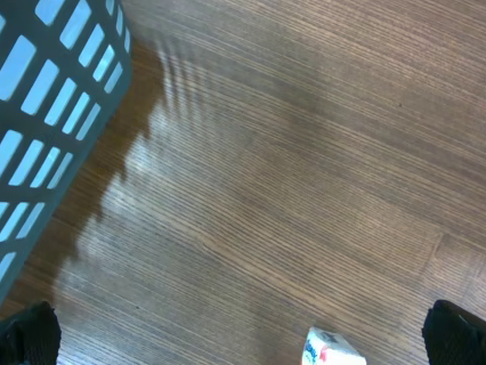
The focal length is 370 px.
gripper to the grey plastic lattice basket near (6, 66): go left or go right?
Left.
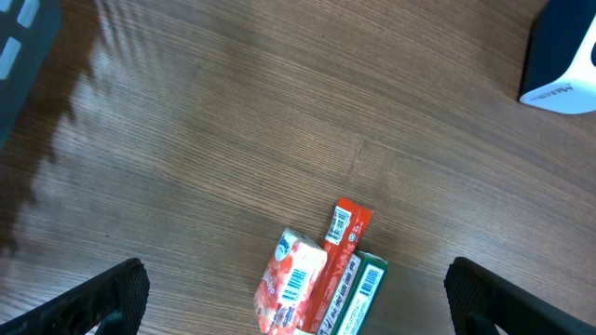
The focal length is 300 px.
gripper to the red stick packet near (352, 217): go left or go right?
Right.
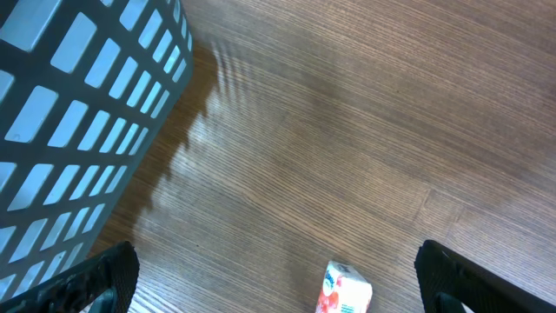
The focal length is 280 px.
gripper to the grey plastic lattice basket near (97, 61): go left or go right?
Left.
